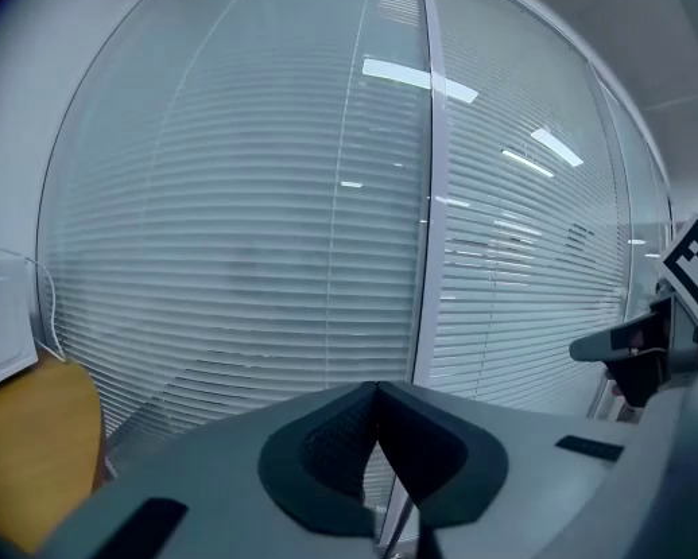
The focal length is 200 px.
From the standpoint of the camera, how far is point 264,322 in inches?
11.64

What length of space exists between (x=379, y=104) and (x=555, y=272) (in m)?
0.52

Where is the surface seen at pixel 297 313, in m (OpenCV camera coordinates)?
(-0.077, 0.050, 0.299)

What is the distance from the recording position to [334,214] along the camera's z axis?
0.961ft

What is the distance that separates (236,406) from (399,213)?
42.4 cm

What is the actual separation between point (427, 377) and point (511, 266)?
0.27 m

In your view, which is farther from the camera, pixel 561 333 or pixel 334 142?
pixel 561 333

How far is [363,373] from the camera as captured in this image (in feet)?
1.03

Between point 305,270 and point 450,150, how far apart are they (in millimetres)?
321

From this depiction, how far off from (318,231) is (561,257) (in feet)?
1.81

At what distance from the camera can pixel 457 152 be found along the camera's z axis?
296mm

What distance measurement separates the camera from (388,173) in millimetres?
295

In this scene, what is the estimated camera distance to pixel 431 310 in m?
0.31

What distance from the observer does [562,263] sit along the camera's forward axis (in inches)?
13.15

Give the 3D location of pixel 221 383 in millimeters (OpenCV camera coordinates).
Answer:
(-217, 170, 297)

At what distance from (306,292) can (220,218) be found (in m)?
0.17

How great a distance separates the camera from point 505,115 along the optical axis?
29.2cm

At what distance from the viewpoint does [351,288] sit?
30.4 centimetres

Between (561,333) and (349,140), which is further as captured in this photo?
(561,333)

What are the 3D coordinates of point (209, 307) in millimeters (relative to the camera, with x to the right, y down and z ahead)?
(-214, 42, 286)
